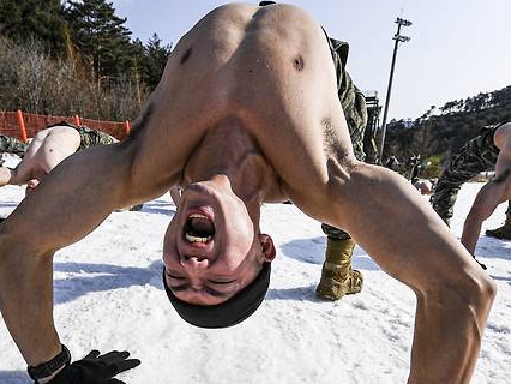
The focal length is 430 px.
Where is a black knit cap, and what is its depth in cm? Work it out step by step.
Position in the image: (223, 309)
Opposite edges: (178, 313), (266, 292)
Size in the image = sqrt((266 - 178)^2 + (313 - 292)^2) = 90 px
True size ≈ 13.7 cm
Distance = focal length * true size / size in the image = 430 * 13.7 / 90 = 65.5 cm
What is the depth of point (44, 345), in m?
0.851
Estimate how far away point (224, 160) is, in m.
0.699
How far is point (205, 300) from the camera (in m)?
0.626
